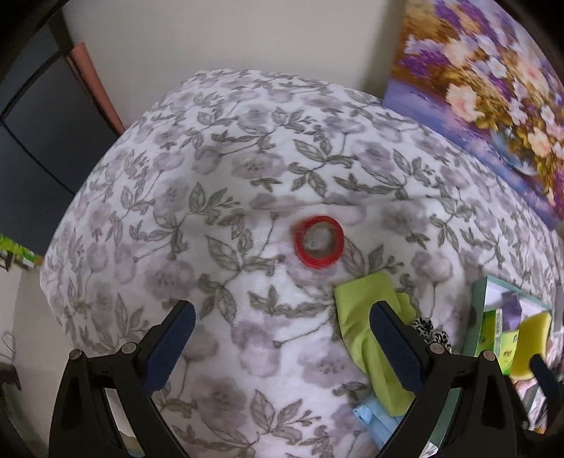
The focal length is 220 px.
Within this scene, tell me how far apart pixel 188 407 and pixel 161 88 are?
3.152 feet

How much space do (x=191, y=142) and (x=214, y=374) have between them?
348mm

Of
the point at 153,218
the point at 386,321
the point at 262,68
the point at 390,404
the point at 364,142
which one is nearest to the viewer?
the point at 386,321

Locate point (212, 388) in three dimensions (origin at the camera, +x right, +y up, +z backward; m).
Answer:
(-0.075, -0.160, -0.189)

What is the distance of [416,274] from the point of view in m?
0.223

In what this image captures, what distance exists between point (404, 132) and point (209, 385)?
0.481m

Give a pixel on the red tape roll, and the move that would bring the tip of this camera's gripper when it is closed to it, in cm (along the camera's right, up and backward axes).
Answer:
[320, 242], offset (4.4, 3.4, -11.2)

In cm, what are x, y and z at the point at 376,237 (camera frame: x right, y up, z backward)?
(11.5, 0.6, -24.2)

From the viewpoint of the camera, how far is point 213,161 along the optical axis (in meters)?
0.298

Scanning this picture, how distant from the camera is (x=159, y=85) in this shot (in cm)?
57.4

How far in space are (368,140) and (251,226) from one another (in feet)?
0.765

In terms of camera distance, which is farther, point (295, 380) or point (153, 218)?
point (153, 218)

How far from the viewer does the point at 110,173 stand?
1.042 ft

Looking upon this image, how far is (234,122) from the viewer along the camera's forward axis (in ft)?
1.084

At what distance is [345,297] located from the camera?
21.2cm

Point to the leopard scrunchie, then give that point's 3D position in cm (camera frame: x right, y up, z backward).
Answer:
[432,333], at (15.7, -9.5, -17.0)

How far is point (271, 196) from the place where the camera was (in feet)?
0.881

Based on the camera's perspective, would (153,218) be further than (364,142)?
No

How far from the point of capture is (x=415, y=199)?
244mm
